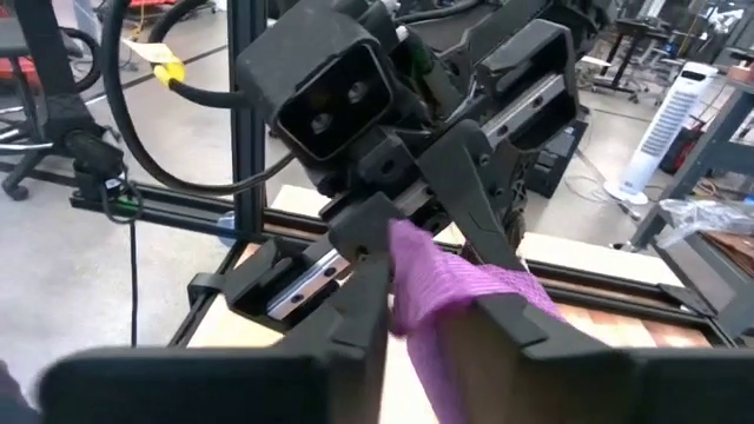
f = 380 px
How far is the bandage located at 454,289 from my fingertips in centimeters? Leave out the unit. 2.6
